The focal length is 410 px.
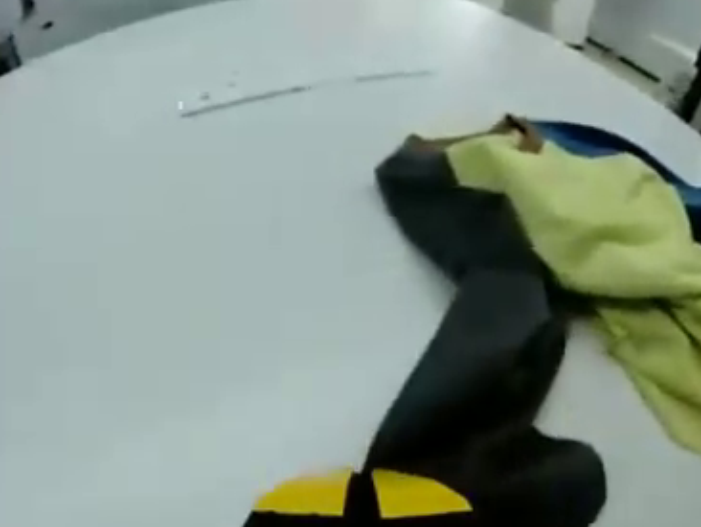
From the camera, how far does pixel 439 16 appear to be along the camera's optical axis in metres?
0.680

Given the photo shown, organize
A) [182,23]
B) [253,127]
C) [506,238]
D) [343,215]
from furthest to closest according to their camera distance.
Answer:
[182,23] > [253,127] > [343,215] > [506,238]

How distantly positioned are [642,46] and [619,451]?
16.501ft

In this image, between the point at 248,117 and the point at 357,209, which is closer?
the point at 357,209

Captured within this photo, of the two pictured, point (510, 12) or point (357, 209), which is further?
point (510, 12)

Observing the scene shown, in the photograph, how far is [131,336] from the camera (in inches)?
7.71

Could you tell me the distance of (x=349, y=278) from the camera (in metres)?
0.227

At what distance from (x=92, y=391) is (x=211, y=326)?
7.5 cm

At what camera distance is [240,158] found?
30.6 cm

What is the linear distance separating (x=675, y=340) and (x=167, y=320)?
0.284 meters

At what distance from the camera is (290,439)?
165mm

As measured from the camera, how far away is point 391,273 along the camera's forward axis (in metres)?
0.232

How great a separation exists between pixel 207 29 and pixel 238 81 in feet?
0.934

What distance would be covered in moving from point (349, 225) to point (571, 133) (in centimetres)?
27.2

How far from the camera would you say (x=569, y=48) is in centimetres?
65.2

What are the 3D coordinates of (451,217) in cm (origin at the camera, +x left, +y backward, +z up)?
(-5.9, -23.6, 2.8)

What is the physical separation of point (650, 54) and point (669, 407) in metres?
4.959

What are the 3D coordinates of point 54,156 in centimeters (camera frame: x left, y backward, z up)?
(29.9, -32.3, 11.7)

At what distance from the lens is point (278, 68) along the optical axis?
0.438 m

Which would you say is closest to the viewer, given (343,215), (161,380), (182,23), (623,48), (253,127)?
(161,380)

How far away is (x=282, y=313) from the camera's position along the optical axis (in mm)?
210

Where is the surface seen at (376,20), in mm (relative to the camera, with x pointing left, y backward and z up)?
(-42, -614, 423)

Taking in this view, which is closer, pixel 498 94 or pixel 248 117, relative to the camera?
pixel 248 117
